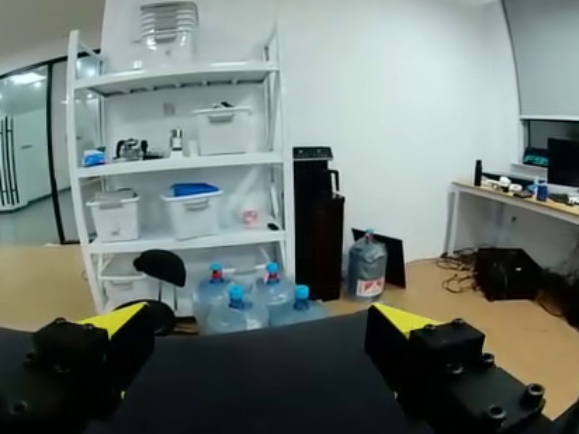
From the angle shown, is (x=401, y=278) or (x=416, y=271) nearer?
(x=401, y=278)

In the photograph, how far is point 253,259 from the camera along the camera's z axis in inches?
67.53

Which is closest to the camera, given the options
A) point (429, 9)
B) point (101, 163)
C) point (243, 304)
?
point (243, 304)

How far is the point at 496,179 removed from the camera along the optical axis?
1.979 m

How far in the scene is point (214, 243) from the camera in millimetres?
1497

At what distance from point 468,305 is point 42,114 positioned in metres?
4.516

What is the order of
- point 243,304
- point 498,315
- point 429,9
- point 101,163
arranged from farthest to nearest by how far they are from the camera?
point 429,9, point 498,315, point 101,163, point 243,304

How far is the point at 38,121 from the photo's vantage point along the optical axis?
7.989 feet

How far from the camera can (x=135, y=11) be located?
146.4 centimetres

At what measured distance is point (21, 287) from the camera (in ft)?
5.838

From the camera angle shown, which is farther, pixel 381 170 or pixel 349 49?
pixel 381 170

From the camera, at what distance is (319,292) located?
1.924 meters

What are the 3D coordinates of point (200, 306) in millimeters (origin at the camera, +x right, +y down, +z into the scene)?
(-406, 421, 1288)

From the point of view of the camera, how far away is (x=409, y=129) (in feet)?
6.800

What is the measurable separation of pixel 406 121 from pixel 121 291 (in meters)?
2.241

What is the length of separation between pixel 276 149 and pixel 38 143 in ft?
9.798

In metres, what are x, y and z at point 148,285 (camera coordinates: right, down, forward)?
(-0.746, 0.377, 1.430)

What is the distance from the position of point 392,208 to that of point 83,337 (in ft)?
7.598

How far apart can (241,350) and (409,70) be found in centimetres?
226.0

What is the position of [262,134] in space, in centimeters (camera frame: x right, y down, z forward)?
(-17.4, -53.5, 186.0)

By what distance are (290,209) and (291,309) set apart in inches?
22.10

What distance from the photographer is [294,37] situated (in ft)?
5.744

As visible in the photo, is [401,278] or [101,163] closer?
[101,163]
